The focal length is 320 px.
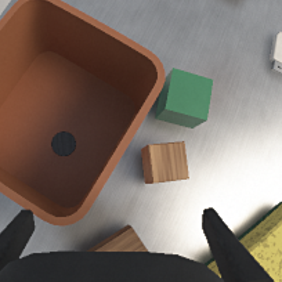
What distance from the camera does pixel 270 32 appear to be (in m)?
0.284

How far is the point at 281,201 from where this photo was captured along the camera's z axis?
0.256 m

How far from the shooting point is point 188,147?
250 mm

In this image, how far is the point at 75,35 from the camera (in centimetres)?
19.1

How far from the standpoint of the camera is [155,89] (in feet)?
0.553

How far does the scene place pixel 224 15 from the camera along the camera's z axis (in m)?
0.277
